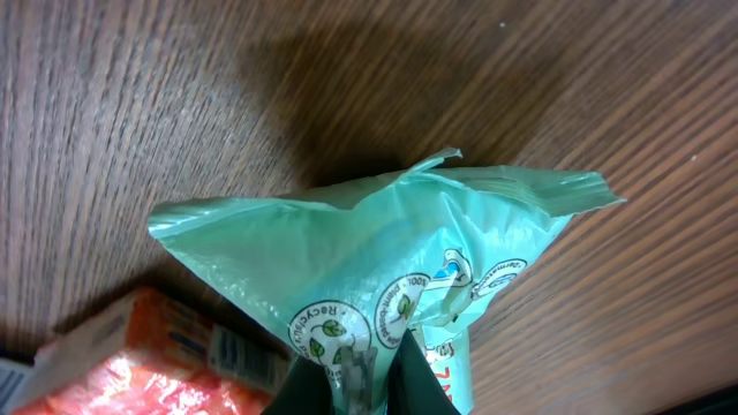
depth of the thin teal-green plastic packet at (392, 254): 0.07 m
the spot at pixel (702, 42) depth (from camera): 0.08 m
the spot at pixel (692, 24) camera distance: 0.08 m
the spot at pixel (391, 303) range from camera: 0.07 m
